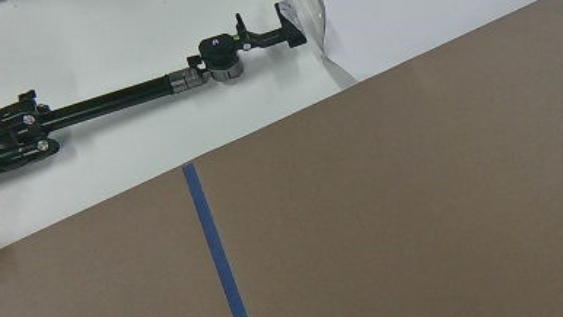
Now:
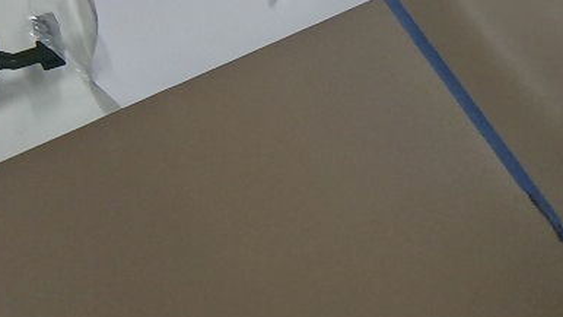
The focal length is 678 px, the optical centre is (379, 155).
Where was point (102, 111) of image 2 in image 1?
[338, 82]
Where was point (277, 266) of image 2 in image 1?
[526, 203]
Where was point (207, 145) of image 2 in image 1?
[454, 104]
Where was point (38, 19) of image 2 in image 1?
[283, 4]
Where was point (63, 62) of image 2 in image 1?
[305, 40]
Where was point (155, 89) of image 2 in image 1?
[380, 64]
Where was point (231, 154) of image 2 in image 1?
[475, 111]
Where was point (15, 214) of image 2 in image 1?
[301, 158]
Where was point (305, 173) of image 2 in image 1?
[542, 126]
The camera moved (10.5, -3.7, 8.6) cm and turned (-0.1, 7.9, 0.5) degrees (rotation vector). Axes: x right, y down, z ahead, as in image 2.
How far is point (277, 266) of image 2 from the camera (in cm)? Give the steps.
Same point in image 1: (526, 203)
Lens distortion: small
Corrected for the turn = (526, 203) rotated by (0.1, -7.9, -0.5) degrees = (431, 200)
Parallax in x = 431 - 277 = 154 px
Pixels from centre = 431 - 379 = 52 px
Depth = (focal length * move right - pixels from centre * move ahead) / parallax = (678 * 10.5 - 52 * 8.6) / 154 = (7119 - 447.2) / 154 = 6671.8 / 154 = 43.3 cm
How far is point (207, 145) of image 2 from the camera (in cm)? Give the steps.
Same point in image 1: (454, 104)
Lens distortion: small
Corrected for the turn = (454, 104) rotated by (0.1, -7.9, -0.5) degrees = (360, 103)
Parallax in x = 360 - 207 = 153 px
Pixels from centre = 360 - 379 = -19 px
Depth = (focal length * move right - pixels from centre * move ahead) / parallax = (678 * 10.5 - (-19) * 8.6) / 153 = (7119 - (-163.4)) / 153 = 7282.4 / 153 = 47.6 cm
